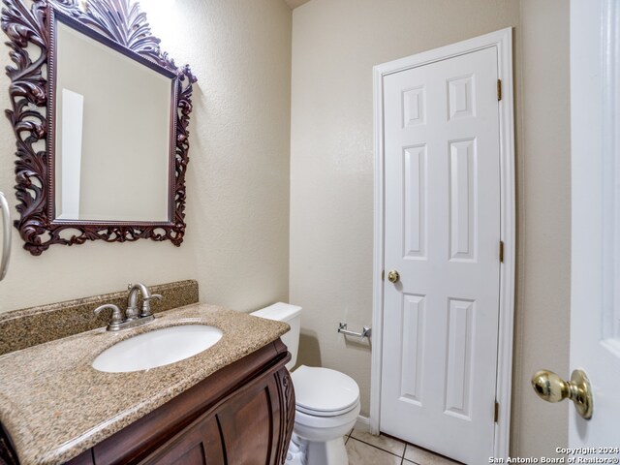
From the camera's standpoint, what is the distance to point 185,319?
101 cm

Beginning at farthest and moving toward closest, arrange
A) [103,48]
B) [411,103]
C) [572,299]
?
[411,103], [103,48], [572,299]

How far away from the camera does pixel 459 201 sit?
1.39 metres

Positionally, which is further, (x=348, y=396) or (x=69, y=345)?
(x=348, y=396)

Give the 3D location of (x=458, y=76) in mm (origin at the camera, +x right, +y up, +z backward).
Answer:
(765, 805, -1399)

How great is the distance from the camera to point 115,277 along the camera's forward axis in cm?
100

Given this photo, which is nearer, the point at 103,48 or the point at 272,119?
the point at 103,48

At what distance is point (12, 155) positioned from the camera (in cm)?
77

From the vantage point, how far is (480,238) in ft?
4.42

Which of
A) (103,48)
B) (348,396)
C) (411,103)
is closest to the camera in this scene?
(103,48)

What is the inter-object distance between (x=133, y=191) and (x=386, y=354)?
152cm

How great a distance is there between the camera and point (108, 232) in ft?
3.21

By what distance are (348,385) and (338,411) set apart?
0.19m

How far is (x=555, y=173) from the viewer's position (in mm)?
1135

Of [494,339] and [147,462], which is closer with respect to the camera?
[147,462]

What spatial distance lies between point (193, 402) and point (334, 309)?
122 centimetres

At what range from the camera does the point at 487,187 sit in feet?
4.35

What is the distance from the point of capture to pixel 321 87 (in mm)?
1822

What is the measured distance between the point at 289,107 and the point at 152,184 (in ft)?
3.87

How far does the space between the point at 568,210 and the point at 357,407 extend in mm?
1216

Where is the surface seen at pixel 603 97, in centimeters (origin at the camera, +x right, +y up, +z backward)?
(41, 19, -38)

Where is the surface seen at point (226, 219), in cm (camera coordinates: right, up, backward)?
(-44, 7, -144)

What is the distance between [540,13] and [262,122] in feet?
4.50
